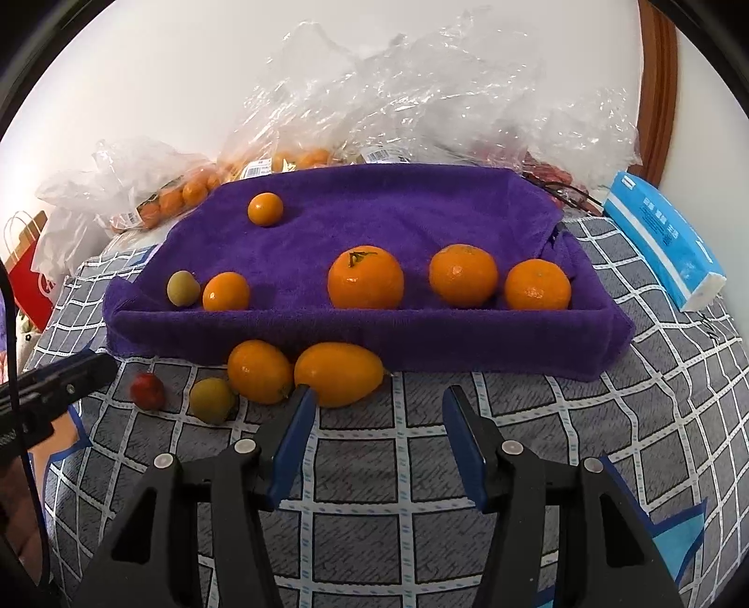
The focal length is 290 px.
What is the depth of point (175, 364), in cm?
15.5
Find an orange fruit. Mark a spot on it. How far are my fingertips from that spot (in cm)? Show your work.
Where the fingertips would meet: pixel (382, 397), depth ≈ 12.9 cm
Orange fruit: pixel (365, 277), depth ≈ 14.7 cm
Ahead = object depth - fingertip depth = 14.7 - 12.9 = 1.8 cm
Right of the fingertips ≈ -0.9 cm
Down from the fingertips ≈ -5.7 cm
Straight-line distance = √(ahead² + right² + down²) = √(1.8² + (-0.9)² + (-5.7)²) = 6.0 cm
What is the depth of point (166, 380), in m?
0.148
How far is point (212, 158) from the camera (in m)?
0.372
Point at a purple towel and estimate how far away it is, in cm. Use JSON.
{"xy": [407, 210], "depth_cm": 25.3}
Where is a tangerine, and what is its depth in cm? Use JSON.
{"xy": [464, 275], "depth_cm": 15.6}
